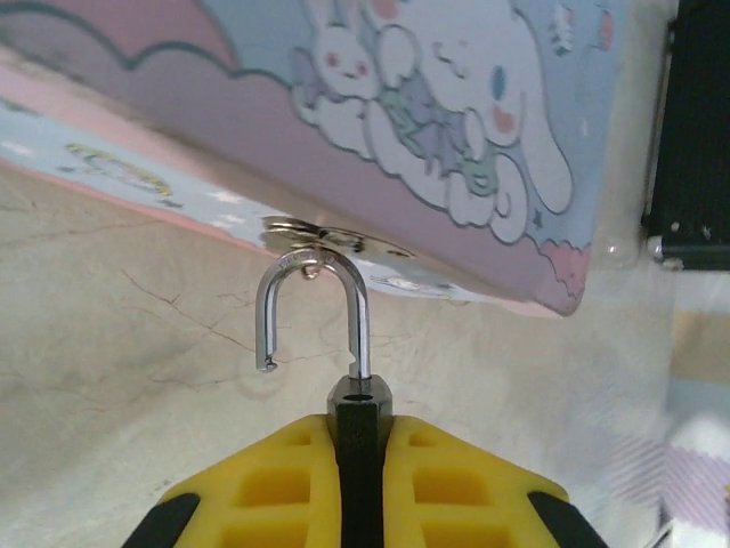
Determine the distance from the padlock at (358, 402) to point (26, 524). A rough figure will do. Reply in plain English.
Just about 92 mm.
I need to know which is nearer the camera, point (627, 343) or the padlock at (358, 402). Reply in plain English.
The padlock at (358, 402), it seems.
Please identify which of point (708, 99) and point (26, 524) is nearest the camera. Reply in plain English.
Pretty sure it's point (26, 524).
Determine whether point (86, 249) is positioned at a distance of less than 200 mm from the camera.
Yes
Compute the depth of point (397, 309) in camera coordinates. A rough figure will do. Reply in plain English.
Roughly 193 mm from the viewpoint.
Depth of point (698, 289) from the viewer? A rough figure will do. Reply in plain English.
Somewhere near 575 mm.
